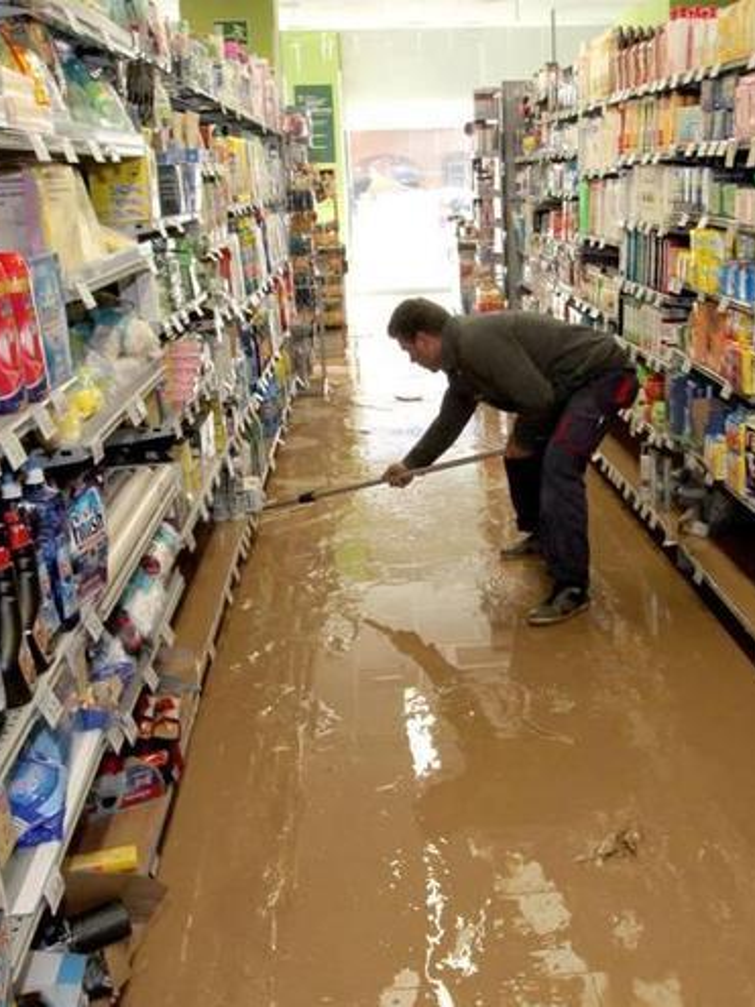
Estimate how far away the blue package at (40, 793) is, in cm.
249.8
